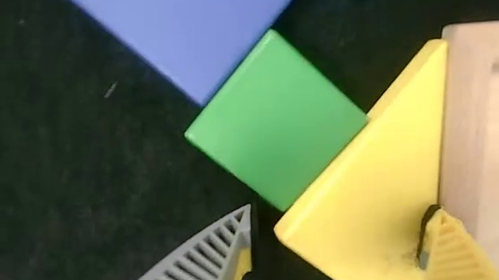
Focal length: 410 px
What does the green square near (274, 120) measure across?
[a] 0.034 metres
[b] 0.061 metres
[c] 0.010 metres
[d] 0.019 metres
a

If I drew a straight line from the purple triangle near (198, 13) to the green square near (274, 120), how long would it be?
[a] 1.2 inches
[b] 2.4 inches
a

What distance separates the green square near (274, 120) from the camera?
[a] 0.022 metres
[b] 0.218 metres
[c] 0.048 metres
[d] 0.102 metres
d

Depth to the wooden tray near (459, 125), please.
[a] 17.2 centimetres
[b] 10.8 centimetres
b

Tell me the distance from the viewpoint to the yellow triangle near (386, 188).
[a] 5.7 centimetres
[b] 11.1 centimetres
b

